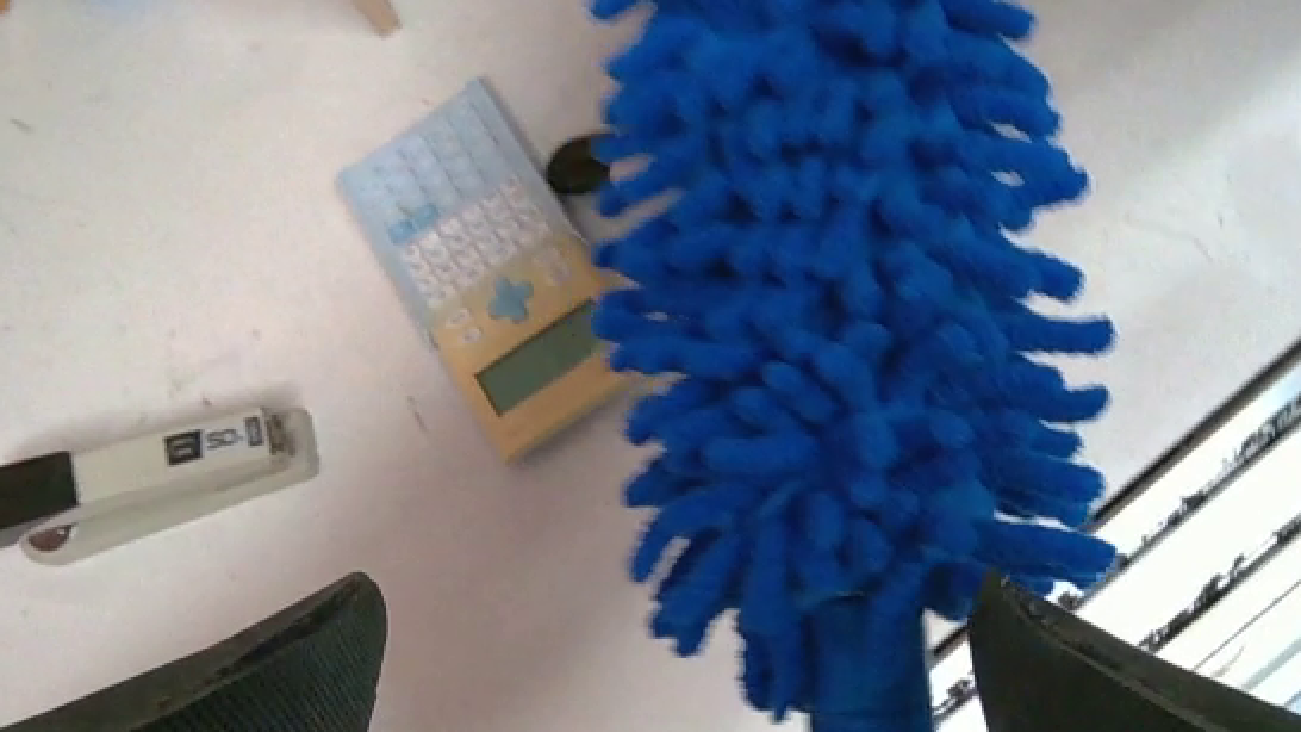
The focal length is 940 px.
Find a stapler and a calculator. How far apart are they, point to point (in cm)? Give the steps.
Stapler: pixel (127, 485), depth: about 38.6 cm
Calculator: pixel (484, 273), depth: about 40.3 cm
Gap across the image: about 17.2 cm
Depth gap = 40.3 - 38.6 = 1.7 cm
Total distance = sqrt(gap across the image^2 + depth gap^2) = sqrt(17.2^2 + 1.7^2) = 17.3 cm
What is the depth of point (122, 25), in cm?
48.2
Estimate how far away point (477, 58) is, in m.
0.44
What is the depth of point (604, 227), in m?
0.41
